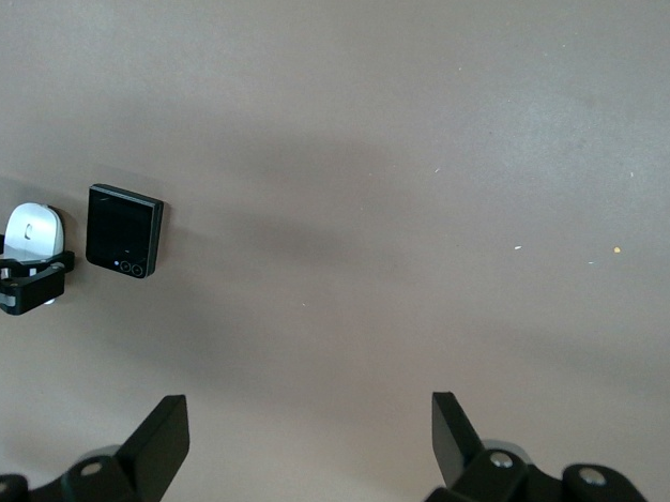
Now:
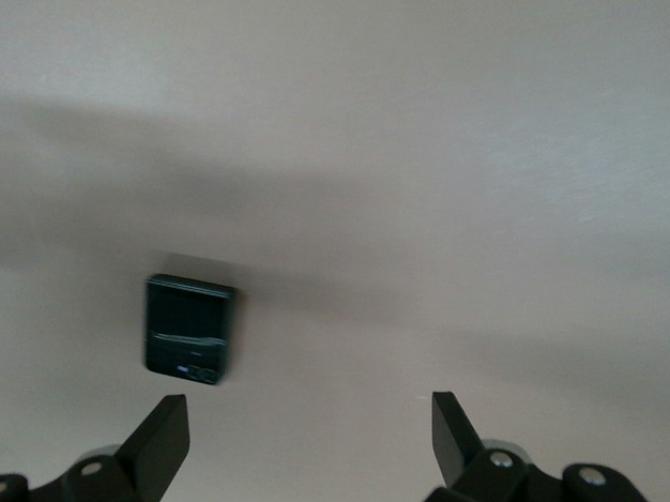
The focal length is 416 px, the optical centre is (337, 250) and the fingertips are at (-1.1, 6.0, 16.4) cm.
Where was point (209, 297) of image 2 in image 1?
[140, 205]
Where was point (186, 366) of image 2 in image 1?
[120, 261]
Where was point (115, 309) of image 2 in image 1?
[65, 210]
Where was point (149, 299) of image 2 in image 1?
[91, 202]
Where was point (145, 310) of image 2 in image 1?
[86, 211]
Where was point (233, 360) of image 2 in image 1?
[158, 259]
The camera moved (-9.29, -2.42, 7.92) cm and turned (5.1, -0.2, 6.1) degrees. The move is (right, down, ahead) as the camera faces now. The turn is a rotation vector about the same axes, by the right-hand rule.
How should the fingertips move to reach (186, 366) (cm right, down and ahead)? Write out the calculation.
Match in image 1: (120, 261)
Lens distortion: small
Corrected for the turn = (120, 261) rotated by (-5.1, 0.2, -6.1) degrees = (124, 321)
Shift in x = 124 - 186 = -62 px
Pixels from centre = 124 - 337 = -213 px
Depth = (focal length * move right - pixels from centre * move ahead) / shift = (416 * (-9.29) - (-213) * 7.92) / (-62) = (-3864.64 - (-1686.96)) / (-62) = -2177.68 / (-62) = 35.1 cm
Right of the camera ≈ -12.8 cm
Down from the camera ≈ 9.9 cm
From the fingertips = (right, down, depth) - fingertips = (-12.8, 9.9, 35.1) - (-1.1, 6.0, 16.4) = (-11.7, 3.9, 18.7) cm
Between the fingers? no
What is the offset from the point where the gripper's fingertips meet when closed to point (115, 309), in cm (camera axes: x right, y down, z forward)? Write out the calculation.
Match in image 1: (65, 210)
Lens distortion: small
Corrected for the turn = (65, 210) rotated by (-5.1, 0.2, -6.1) degrees = (67, 276)
Shift in x = 67 - 115 = -48 px
Pixels from centre = 67 - 337 = -270 px
Depth = (focal length * move right - pixels from centre * move ahead) / shift = (416 * (-9.29) - (-270) * 7.92) / (-48) = (-3864.64 - (-2138.4)) / (-48) = -1726.24 / (-48) = 36.0 cm
Right of the camera ≈ -19.5 cm
Down from the camera ≈ 5.2 cm
From the fingertips = (right, down, depth) - fingertips = (-19.5, 5.2, 36.0) - (-1.1, 6.0, 16.4) = (-18.4, -0.8, 19.6) cm
Between the fingers? no
